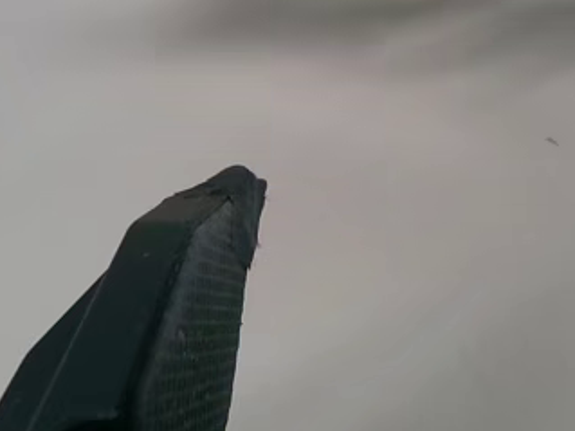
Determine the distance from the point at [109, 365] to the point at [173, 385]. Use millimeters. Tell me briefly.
Straight-line distance, the point at [109, 365] to the point at [173, 385]: 8 mm.
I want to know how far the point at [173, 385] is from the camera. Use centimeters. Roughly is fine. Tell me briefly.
The estimated depth of the point at [173, 385] from the camera is 7 cm.
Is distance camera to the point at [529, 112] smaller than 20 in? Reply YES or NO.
YES
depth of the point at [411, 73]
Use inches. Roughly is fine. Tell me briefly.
The estimated depth of the point at [411, 73] from the camera is 13 in.
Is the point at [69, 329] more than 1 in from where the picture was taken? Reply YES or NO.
YES
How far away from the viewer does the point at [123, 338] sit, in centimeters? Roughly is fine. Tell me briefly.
Along the camera's viewing axis, the point at [123, 338] is 7 cm out.
